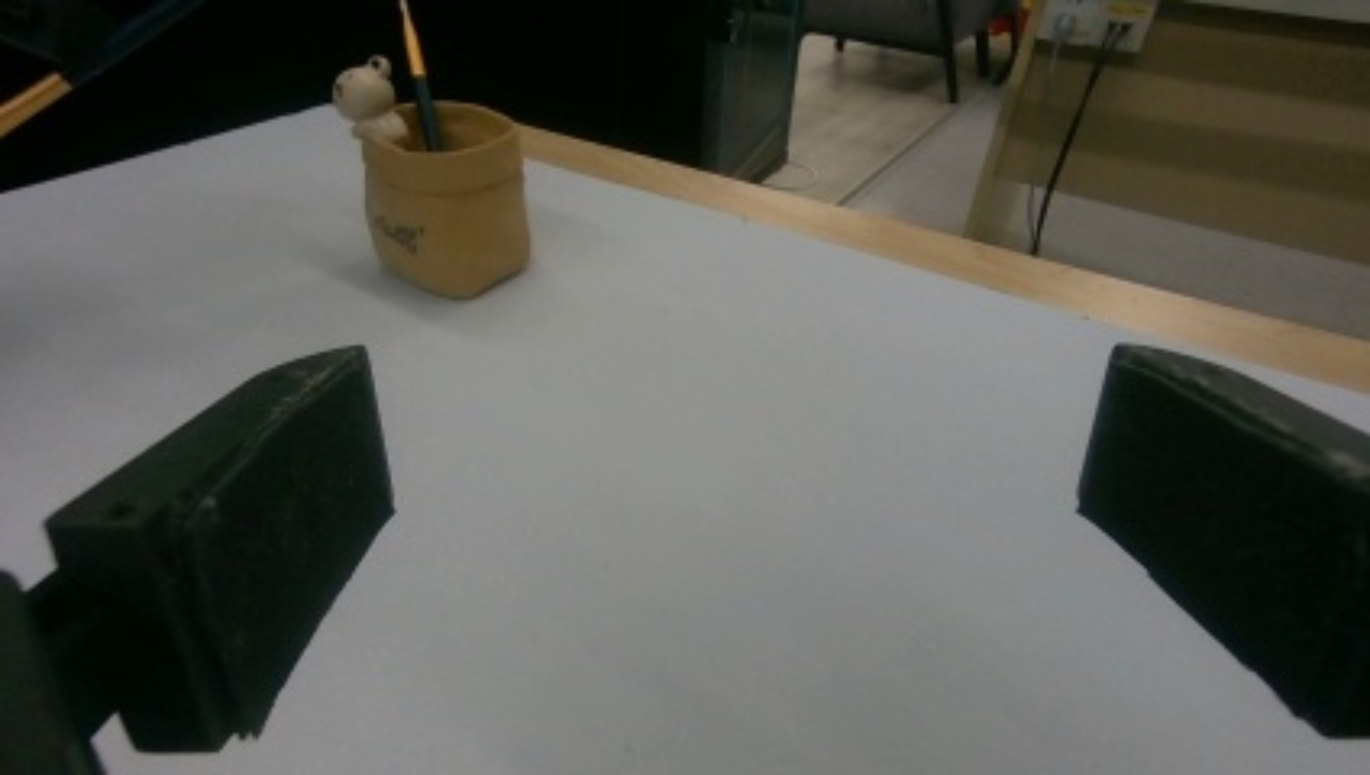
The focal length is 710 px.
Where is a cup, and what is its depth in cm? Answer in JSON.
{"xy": [447, 201], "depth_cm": 32.5}
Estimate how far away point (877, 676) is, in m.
0.206
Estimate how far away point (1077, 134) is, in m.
1.352
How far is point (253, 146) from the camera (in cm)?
51.7
